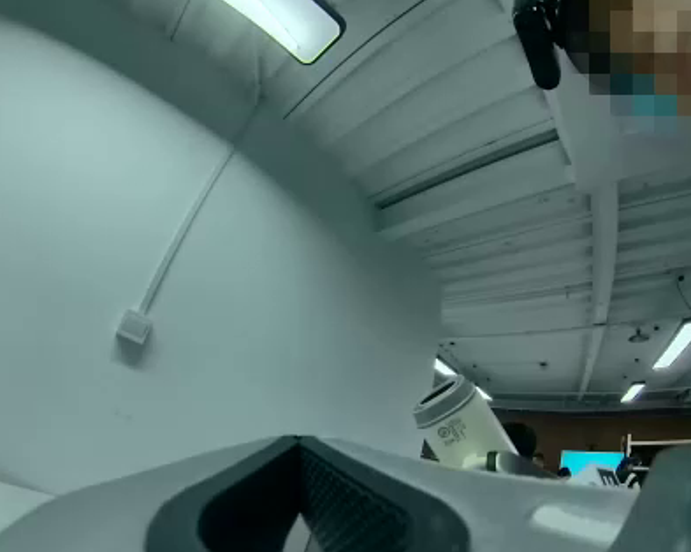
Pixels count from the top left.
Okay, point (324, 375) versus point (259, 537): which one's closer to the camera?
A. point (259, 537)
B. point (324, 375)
A
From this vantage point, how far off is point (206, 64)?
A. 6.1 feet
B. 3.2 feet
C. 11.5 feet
B
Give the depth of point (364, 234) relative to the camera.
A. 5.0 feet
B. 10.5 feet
A
